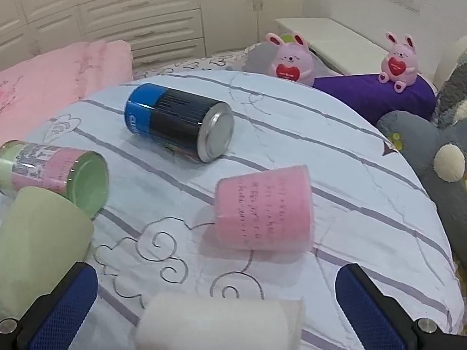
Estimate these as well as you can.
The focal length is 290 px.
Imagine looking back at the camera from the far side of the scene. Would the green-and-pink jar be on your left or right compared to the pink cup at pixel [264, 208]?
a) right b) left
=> a) right
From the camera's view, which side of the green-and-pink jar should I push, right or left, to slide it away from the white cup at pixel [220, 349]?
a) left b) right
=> b) right
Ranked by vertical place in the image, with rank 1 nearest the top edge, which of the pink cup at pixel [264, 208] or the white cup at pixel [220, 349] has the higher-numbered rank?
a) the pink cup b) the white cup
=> b) the white cup
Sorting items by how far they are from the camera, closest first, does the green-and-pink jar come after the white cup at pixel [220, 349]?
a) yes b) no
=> a) yes
